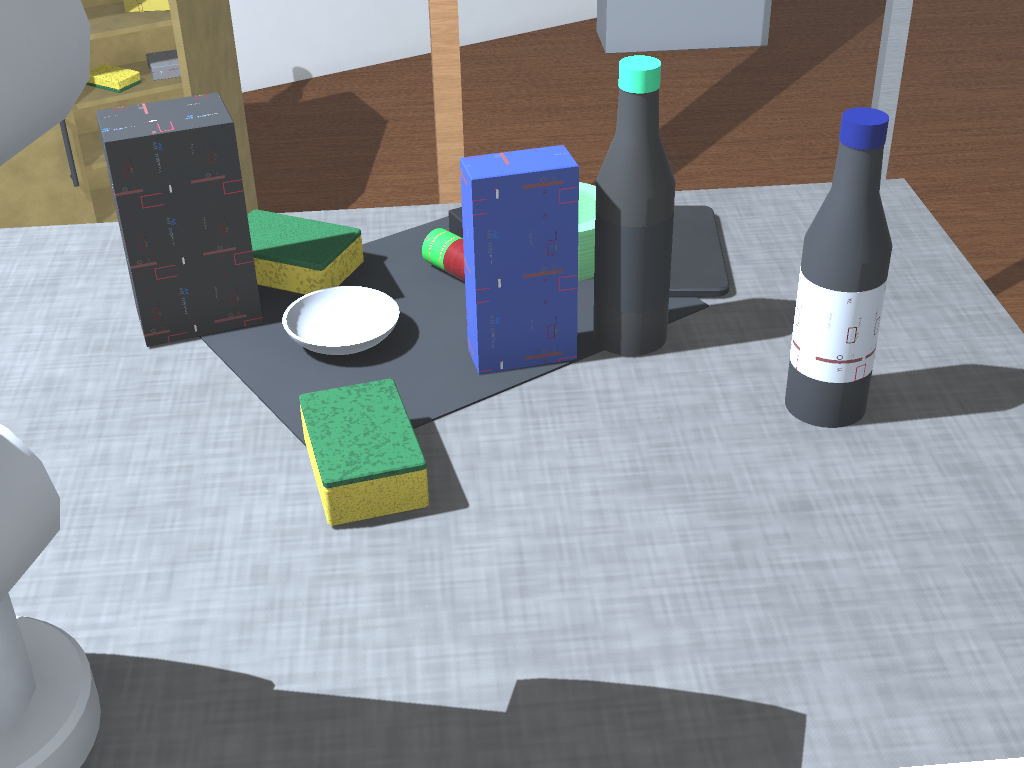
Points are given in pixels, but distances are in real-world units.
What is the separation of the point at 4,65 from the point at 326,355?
0.586 meters

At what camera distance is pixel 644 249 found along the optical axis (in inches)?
39.31

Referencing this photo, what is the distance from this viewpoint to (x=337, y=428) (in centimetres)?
91.1

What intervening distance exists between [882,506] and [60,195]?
222.8 cm

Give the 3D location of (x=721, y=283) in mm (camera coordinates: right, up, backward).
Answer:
(179, 86, -1128)

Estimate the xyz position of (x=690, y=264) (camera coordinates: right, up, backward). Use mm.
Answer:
(156, 105, -1156)

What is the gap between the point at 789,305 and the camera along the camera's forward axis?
1.116 metres

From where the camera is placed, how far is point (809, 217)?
1248 millimetres

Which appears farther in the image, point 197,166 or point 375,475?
point 197,166

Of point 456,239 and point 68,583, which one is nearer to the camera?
point 68,583

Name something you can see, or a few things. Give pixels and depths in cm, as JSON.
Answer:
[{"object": "sponge", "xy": [302, 252], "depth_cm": 113.4}]

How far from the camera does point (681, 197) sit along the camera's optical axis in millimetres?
1288

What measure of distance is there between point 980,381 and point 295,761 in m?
0.599

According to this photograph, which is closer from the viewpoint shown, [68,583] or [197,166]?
[68,583]

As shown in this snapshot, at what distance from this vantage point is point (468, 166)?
0.956 meters

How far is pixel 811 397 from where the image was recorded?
96.2 cm

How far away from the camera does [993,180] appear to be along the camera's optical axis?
323.1 cm

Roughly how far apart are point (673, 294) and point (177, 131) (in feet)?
1.399
